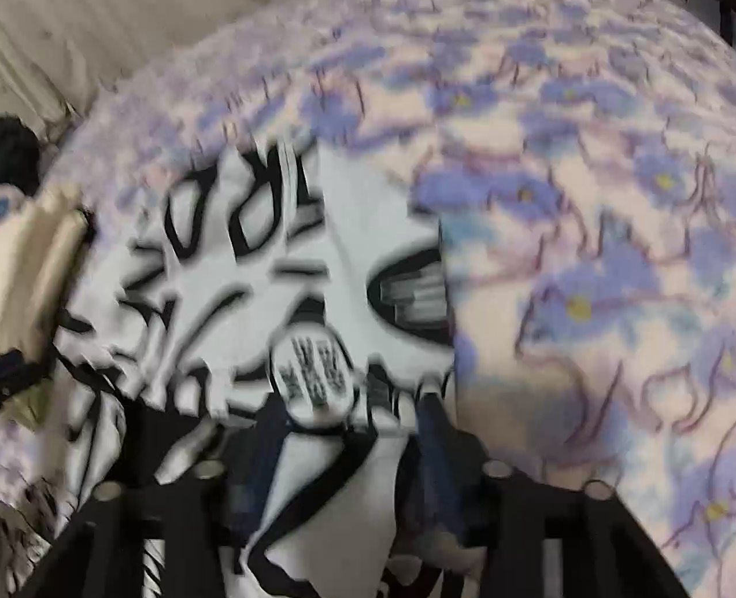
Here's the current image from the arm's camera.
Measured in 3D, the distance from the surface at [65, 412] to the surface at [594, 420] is 372 millimetres.
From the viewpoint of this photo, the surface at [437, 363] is 151 millimetres away.
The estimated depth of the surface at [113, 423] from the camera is 187 millimetres.
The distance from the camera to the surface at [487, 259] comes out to 172 millimetres.
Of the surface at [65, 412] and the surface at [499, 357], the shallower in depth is the surface at [499, 357].
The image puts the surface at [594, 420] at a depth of 124 millimetres.
